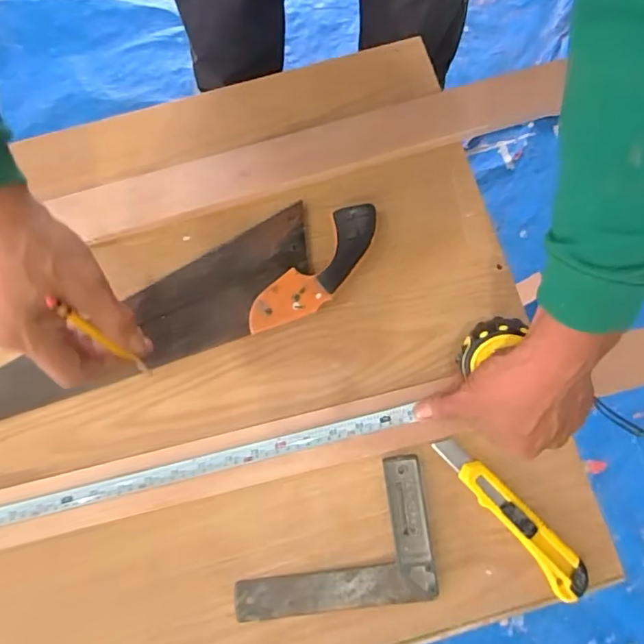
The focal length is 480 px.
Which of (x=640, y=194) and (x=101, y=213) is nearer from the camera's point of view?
(x=640, y=194)

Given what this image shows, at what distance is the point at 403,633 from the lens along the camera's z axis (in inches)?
17.01

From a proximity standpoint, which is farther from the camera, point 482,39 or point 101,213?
point 482,39

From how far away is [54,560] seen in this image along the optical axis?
1.468ft

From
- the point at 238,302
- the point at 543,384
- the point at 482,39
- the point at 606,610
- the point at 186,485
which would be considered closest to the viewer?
the point at 543,384

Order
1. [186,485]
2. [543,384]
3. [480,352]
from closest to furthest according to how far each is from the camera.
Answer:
[543,384], [480,352], [186,485]

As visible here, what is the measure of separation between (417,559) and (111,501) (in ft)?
0.947

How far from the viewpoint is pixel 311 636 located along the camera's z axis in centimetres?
44.1

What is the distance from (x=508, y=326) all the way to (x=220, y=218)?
1.030ft

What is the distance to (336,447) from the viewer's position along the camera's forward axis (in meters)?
0.465

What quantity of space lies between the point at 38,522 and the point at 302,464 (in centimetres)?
24.8

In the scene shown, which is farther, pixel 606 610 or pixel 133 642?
pixel 606 610

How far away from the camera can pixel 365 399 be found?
478mm

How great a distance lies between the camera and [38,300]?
33.6cm

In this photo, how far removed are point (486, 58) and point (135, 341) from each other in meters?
1.312

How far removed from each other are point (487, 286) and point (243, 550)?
35.7 centimetres

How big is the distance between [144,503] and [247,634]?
0.153 meters

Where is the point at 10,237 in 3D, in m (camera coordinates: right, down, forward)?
(-0.215, -0.058, 0.333)

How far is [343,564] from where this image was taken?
1.482 ft

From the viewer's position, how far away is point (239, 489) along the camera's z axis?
45.9 centimetres

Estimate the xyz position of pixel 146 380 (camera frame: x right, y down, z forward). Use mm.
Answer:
(-175, 59, 484)

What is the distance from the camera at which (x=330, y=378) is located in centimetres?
48.7

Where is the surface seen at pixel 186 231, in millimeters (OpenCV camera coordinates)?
(-146, -98, 521)
